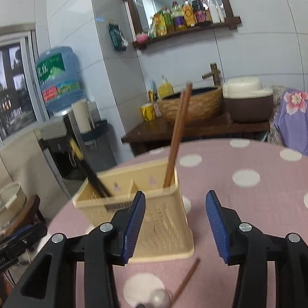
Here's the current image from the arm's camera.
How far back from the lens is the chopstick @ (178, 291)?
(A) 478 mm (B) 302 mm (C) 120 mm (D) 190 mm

D

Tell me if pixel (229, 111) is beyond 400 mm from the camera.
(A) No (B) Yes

B

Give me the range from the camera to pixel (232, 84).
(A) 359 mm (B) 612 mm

B

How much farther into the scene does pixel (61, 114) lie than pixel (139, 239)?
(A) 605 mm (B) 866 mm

A

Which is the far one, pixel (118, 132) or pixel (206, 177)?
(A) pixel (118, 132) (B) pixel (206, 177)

A

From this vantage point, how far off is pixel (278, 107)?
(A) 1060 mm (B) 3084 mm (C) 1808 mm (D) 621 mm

D

